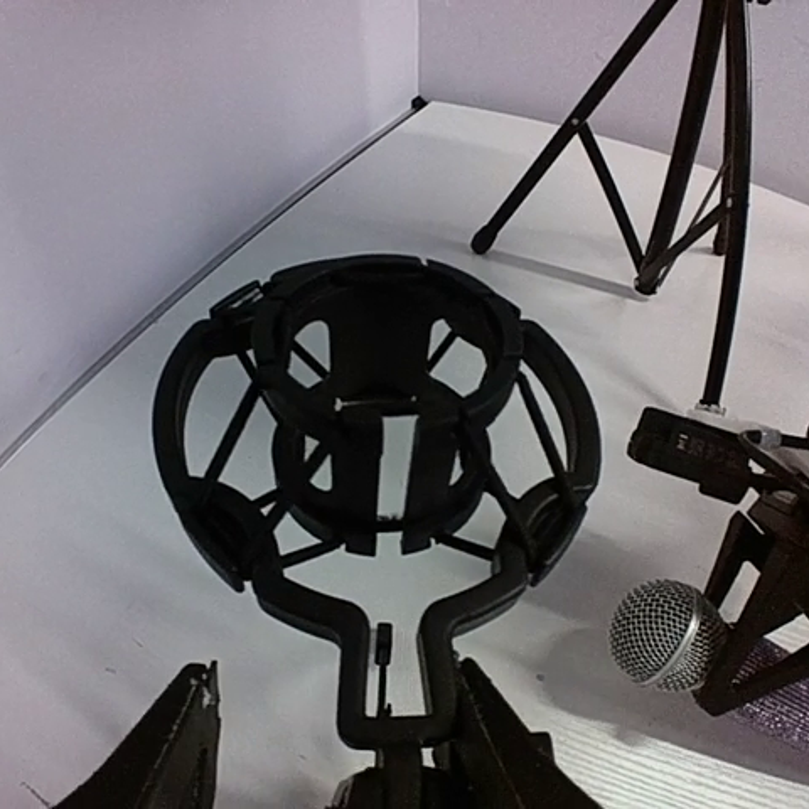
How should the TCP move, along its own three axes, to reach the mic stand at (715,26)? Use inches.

10.3 inches right, 7.8 inches up, 11.7 inches forward

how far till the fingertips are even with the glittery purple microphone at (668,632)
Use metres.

Approx. 0.072 metres

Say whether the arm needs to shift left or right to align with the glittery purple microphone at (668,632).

Right

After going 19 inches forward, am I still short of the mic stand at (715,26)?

No

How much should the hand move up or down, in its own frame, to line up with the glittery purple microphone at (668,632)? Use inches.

3.3 inches down

